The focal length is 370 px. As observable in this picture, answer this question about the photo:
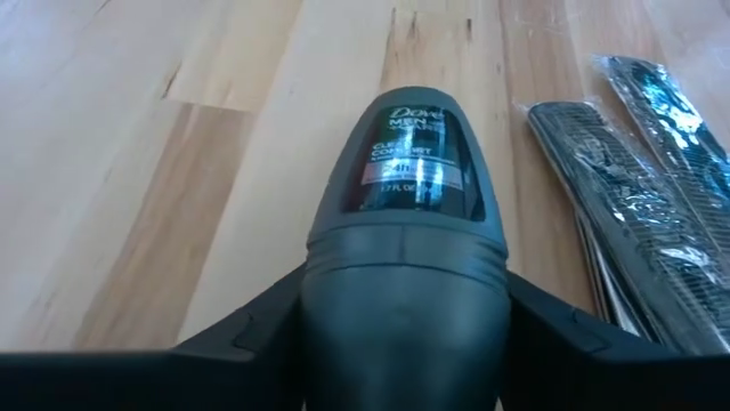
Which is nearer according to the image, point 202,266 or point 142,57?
point 202,266

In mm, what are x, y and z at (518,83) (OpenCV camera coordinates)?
(64, -53, 155)

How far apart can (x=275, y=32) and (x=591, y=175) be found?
137 mm

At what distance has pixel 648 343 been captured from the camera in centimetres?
6.3

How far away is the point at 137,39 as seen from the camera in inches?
6.00

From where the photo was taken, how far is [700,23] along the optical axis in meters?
0.185

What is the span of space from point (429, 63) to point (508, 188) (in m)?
0.066

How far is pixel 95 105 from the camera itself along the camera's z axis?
13.5cm

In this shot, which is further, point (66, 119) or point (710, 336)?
point (66, 119)

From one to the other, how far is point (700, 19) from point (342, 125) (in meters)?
0.195

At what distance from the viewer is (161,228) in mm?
114

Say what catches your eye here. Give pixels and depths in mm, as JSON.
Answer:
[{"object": "dark grey roll-on deodorant", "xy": [406, 228], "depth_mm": 72}]

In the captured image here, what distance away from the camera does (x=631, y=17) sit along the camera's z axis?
0.183 meters

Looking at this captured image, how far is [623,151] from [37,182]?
198 mm

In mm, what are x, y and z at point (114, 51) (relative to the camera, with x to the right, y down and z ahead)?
(-102, -64, 148)

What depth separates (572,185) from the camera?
4.70 inches

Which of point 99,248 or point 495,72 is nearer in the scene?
point 99,248

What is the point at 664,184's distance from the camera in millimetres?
118
